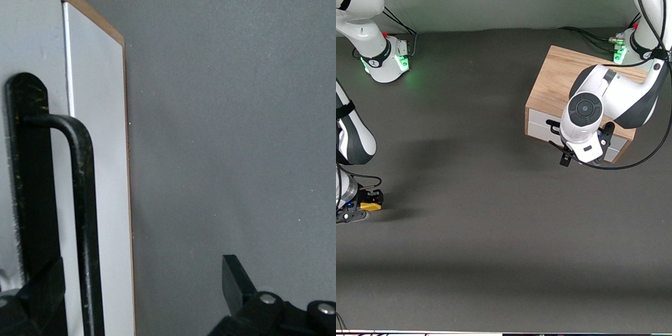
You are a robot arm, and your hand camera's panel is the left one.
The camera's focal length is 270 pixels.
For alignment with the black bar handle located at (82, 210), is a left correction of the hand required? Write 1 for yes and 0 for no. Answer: 1
